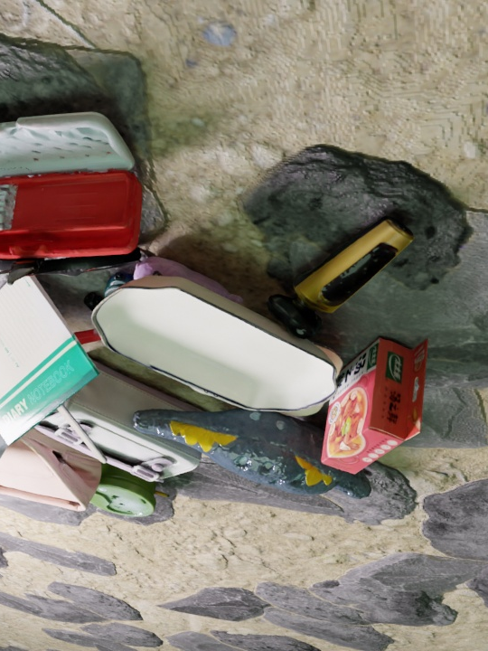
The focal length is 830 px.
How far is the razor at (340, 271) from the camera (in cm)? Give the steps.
Opposite edges: (282, 325), (393, 220)
Actual size across the view ~ 14.1 cm
Size in the image = sqrt((393 - 282)**2 + (325 - 220)**2) = 153 px
Depth = focal length * actual size / size in the image = 830 * 14.1 / 153 = 76.5 cm
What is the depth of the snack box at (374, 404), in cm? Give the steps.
Opposite edges: (374, 340), (374, 461)
Actual size across the view ~ 12.8 cm
Size in the image = 461 - 340 = 121 px
Depth = focal length * actual size / size in the image = 830 * 12.8 / 121 = 87.8 cm
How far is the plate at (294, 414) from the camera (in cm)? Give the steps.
Opposite edges: (205, 395), (328, 348)
Actual size across the view ~ 14.8 cm
Size in the image = sqrt((328 - 205)**2 + (395 - 348)**2) = 132 px
Depth = focal length * actual size / size in the image = 830 * 14.8 / 132 = 93.1 cm
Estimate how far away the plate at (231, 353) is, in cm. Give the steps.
Opposite edges: (106, 294), (327, 400)
Actual size across the view ~ 25.3 cm
Size in the image = sqrt((327 - 106)**2 + (400 - 294)**2) = 245 px
Depth = focal length * actual size / size in the image = 830 * 25.3 / 245 = 85.7 cm
